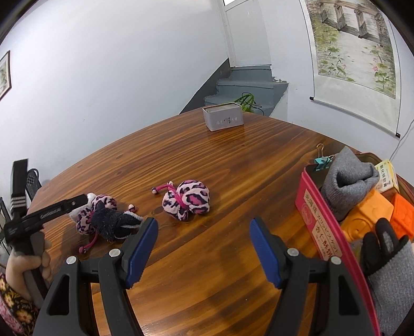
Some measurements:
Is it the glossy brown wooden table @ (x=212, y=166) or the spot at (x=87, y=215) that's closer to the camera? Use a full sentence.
Of the glossy brown wooden table @ (x=212, y=166) and the spot at (x=87, y=215), the one in front from the camera's view is the spot at (x=87, y=215).
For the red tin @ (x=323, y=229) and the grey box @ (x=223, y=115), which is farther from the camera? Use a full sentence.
Of the red tin @ (x=323, y=229) and the grey box @ (x=223, y=115), the one with the larger depth is the grey box.
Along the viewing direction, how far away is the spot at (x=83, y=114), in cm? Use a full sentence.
The distance between the lens and the spot at (x=83, y=114) is 129.9 cm.
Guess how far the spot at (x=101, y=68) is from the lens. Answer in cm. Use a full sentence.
Looking through the camera, the spot at (x=101, y=68) is about 119.1 cm away.
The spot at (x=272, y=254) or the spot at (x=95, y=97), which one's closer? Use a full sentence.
When the spot at (x=95, y=97) and the spot at (x=272, y=254) are compared by distance to the camera, the closer is the spot at (x=272, y=254).
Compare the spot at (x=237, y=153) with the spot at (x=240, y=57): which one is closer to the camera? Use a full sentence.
Comparing the spot at (x=237, y=153) and the spot at (x=240, y=57), the smaller distance from the camera belongs to the spot at (x=237, y=153).
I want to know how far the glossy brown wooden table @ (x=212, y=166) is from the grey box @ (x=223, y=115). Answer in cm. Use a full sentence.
A string stretched from the glossy brown wooden table @ (x=212, y=166) to the grey box @ (x=223, y=115) would measure 20.1 cm.
